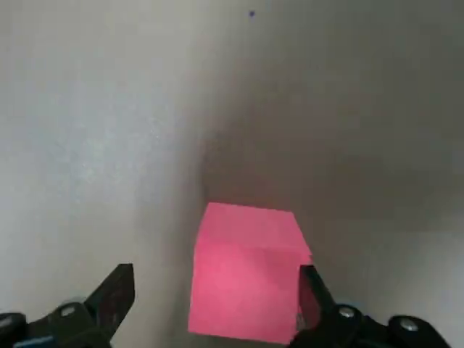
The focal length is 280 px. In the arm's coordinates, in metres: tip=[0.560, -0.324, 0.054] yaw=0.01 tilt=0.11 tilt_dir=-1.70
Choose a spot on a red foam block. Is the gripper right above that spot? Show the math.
Red foam block: at (248, 270)
Going straight down, the gripper lands at: (218, 269)
Offset right in the image: about 0.016 m
Offset up in the image: about 0.004 m
Image right, in the arm's axes = (cos(yaw), sin(yaw)) = (cos(0.01), sin(0.01)) = (1.000, 0.010)
Image up, in the arm's axes = (-sin(yaw), cos(yaw)) = (-0.010, 1.000)
Move = offset right * image right + offset up * image up = 0.016 * (1.000, 0.010) + 0.004 * (-0.010, 1.000) = (0.016, 0.004) m
New position = tip + move = (0.560, -0.324) + (0.016, 0.004) = (0.576, -0.320) m
Length of the move = sqrt(0.016^2 + 0.004^2) = 0.016 m
Lined up (within 0.02 m)? 0.016 < 0.02, so yes
